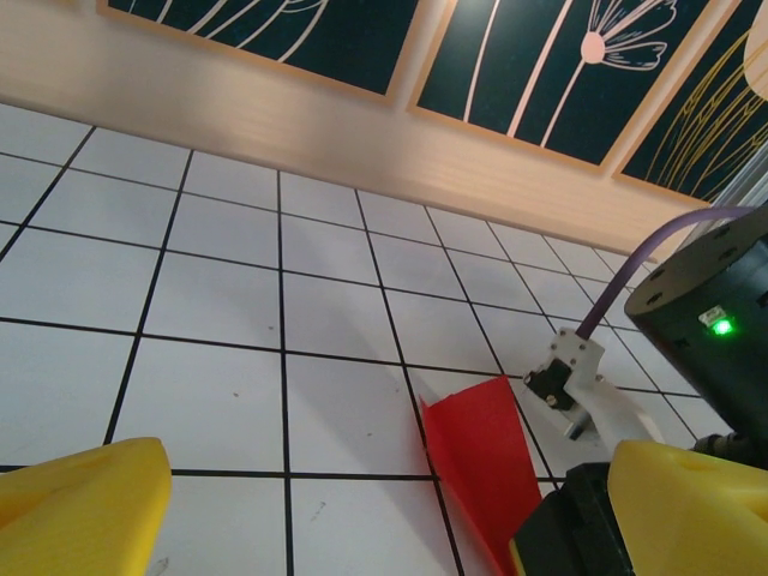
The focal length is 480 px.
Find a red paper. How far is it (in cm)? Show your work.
Location: (475, 441)
Edges: (451, 491), (532, 468)
Size in pixels = sqrt((532 - 451)^2 + (491 - 468)^2) = 84 px
Actual size: about 5.6 cm
Depth = focal length * actual size / size in pixels = 480 * 5.6 / 84 = 32.0 cm
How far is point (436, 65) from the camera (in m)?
0.575
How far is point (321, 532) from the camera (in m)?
0.263
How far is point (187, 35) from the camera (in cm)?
50.6
